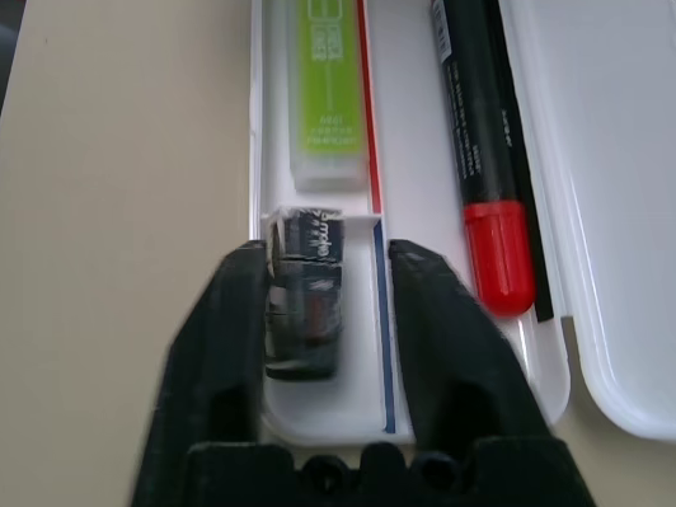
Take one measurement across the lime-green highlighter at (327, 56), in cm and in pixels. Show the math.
Actual span: about 2.5 cm
Opposite edges: (287, 58), (360, 55)
Apparent span = sqrt((360 - 287)^2 + (58 - 55)^2) = 73 px
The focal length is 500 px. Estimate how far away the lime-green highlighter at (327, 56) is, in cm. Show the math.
Distance = focal length * actual span / apparent span = 500 * 2.5 / 73 = 17.1 cm
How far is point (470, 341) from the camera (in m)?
0.086
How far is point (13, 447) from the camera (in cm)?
13.6
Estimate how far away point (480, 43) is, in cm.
16.8
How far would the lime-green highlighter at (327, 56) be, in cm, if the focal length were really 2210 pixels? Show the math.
Distance = focal length * actual span / apparent span = 2210 * 2.5 / 73 = 75.7 cm
